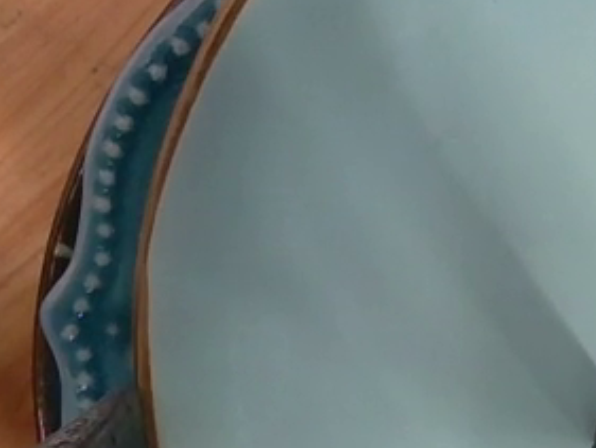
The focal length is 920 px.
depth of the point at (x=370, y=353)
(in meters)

I'd estimate 0.145 m.

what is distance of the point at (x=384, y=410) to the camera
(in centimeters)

Close to 14.7 cm.

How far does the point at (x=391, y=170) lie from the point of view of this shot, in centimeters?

13.9 cm.

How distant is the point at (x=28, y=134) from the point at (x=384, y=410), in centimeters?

Somewhere around 8.6 cm.

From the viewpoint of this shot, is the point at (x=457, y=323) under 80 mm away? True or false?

false

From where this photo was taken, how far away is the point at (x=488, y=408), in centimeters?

Estimated at 14.6 cm.

